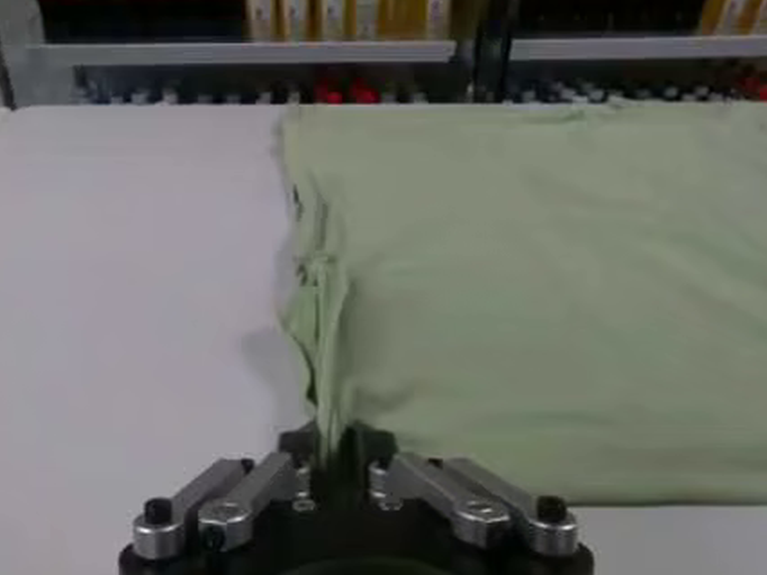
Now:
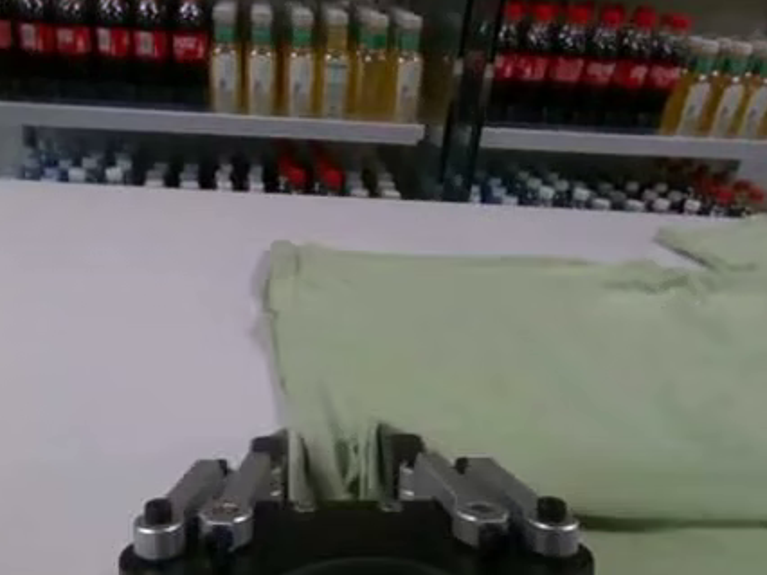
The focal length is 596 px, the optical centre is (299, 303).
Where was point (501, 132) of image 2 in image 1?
[531, 43]
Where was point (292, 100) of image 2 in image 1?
[326, 24]
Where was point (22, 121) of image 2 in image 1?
[75, 62]
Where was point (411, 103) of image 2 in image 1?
[442, 20]
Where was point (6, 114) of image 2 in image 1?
[61, 56]
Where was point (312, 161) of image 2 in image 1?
[348, 85]
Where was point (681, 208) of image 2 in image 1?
hidden
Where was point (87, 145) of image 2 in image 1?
[134, 82]
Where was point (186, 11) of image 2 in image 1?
out of view
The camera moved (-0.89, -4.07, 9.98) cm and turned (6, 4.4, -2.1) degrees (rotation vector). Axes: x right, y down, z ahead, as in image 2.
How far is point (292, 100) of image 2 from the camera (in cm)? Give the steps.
Match in image 1: (326, 24)
Lens distortion: small
Without the rotation = (326, 24) rotated by (-6, -4.4, 2.1) degrees = (289, 97)
Disparity in x = 289 − 292 = -3 px, too small to triangulate
Estimated depth ≈ 117.5 cm
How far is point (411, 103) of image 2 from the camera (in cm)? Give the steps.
Match in image 1: (442, 20)
Lens distortion: small
Without the rotation = (442, 20) rotated by (-6, -4.4, 2.1) degrees = (398, 101)
Disparity in x = 398 − 411 = -13 px
Pixels from centre = 398 − 299 = 99 px
Depth = (focal length × move right − pixels from centre × move ahead) / disparity = (596 × (-0.89) − 99 × 9.98) / (-13) = (-530.44 − 988.02) / (-13) = -1518.46 / (-13) = 116.8 cm
